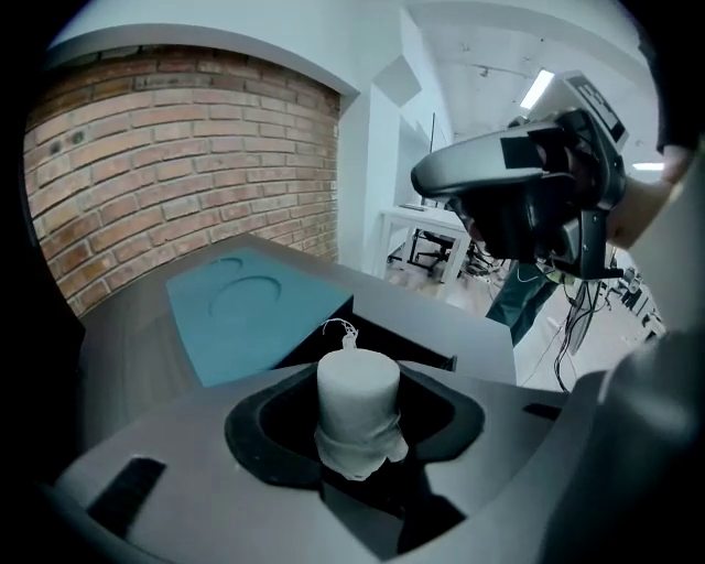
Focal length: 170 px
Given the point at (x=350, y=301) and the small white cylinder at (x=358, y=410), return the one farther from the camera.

The point at (x=350, y=301)

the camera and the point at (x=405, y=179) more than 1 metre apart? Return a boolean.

True

